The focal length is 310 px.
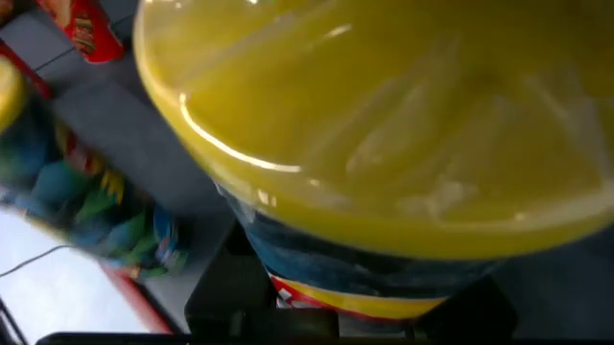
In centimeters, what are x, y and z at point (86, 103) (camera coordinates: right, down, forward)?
(-30.7, -10.1, 44.1)

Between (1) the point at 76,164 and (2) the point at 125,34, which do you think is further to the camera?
(2) the point at 125,34

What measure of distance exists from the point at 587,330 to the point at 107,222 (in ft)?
1.183

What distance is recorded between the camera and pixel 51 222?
17.6cm

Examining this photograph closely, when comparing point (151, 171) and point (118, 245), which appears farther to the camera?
point (151, 171)

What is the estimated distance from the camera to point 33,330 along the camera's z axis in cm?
30.6

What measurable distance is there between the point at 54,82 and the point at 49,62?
0.069 meters

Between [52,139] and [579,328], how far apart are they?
1.243 ft

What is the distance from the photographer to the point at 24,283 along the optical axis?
0.331m

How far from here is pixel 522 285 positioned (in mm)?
266

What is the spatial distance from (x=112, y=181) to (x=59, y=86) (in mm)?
379

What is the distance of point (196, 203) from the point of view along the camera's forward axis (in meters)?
0.337

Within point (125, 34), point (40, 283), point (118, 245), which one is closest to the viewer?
point (118, 245)

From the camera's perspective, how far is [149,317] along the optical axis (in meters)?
0.282

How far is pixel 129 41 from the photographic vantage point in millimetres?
480

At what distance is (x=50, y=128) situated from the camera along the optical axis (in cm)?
15.9

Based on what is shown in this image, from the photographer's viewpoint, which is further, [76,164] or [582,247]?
[582,247]

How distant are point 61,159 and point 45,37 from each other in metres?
0.552

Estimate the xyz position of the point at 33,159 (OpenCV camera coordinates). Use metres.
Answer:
(-0.129, -0.007, 0.149)

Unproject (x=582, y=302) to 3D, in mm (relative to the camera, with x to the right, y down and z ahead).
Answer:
(225, 104, 257)

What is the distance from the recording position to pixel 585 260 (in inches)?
10.75

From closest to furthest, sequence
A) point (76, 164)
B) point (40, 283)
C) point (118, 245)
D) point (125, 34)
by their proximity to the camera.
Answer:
point (76, 164) < point (118, 245) < point (40, 283) < point (125, 34)

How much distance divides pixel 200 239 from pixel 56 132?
176mm
